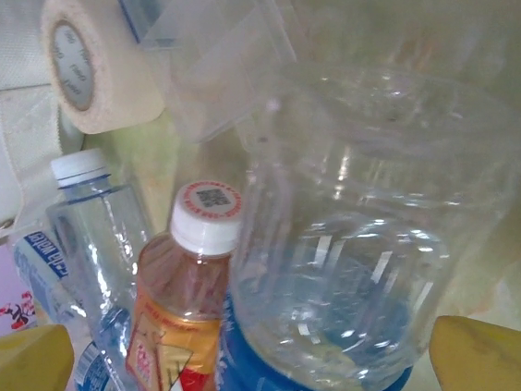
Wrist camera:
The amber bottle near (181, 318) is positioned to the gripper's left.
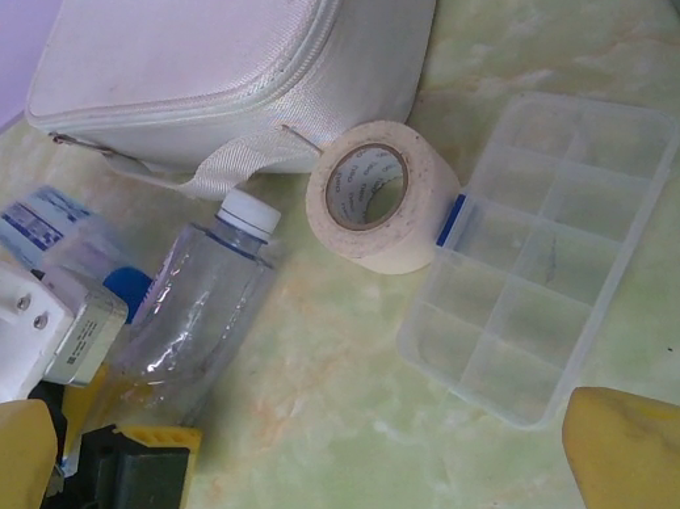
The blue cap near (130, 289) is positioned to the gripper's left.
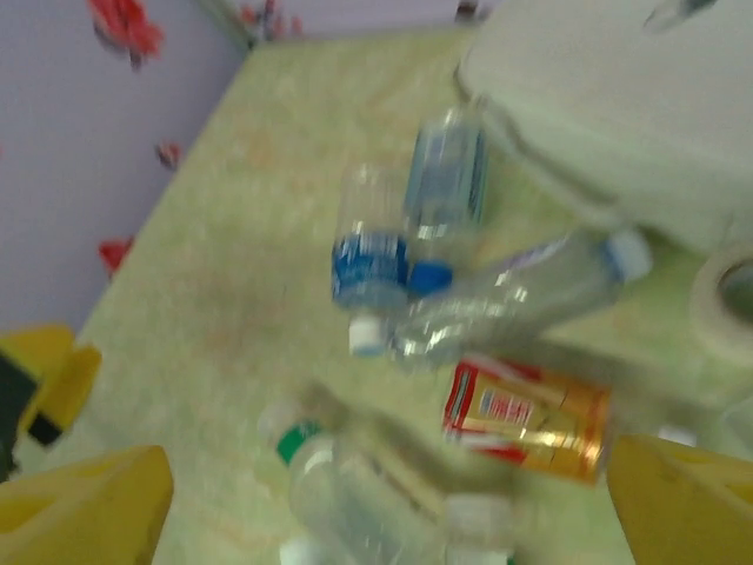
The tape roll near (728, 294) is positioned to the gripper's right.
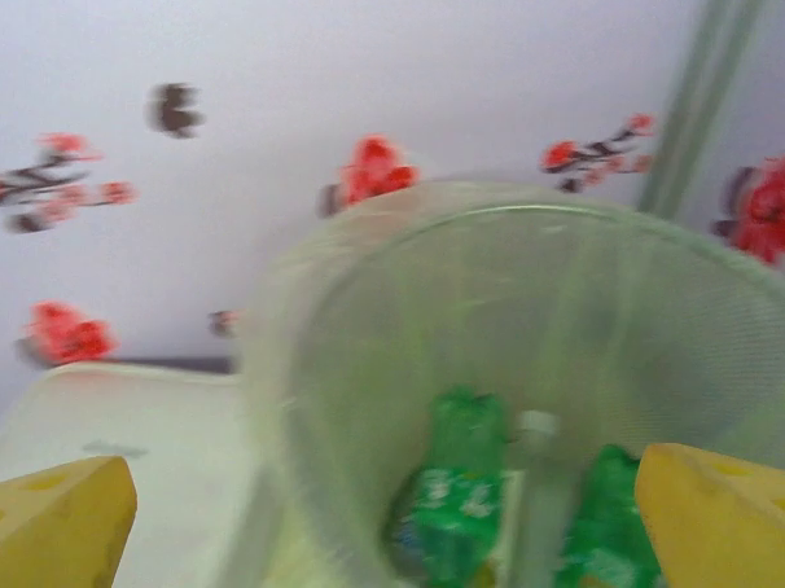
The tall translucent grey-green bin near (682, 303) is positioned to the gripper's right.
